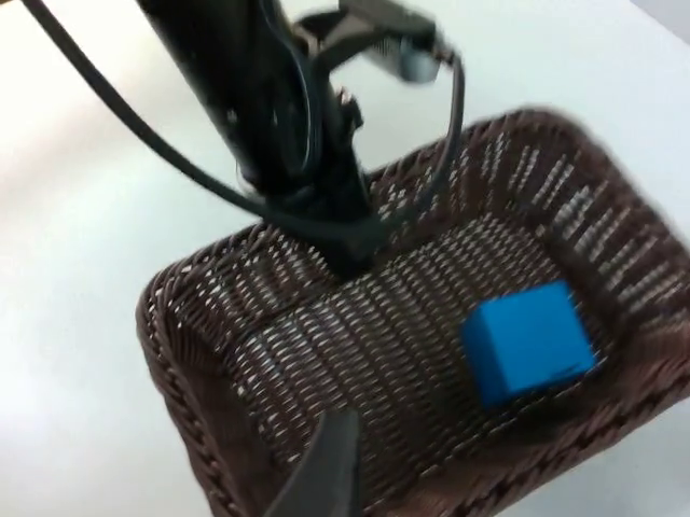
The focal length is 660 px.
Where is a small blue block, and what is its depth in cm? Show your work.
Position in the image: (525, 344)
Opposite edges: (468, 361), (580, 323)
Size in pixels = √((580 − 468)² + (361 − 323)²) = 118 px
Real size ≈ 7.5 cm
Distance = focal length × real size / size in pixels = 660 × 7.5 / 118 = 41.9 cm
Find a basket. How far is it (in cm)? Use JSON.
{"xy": [257, 341], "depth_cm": 44.7}
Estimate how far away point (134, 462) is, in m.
0.418
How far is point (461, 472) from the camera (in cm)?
39.7
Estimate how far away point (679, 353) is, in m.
0.382
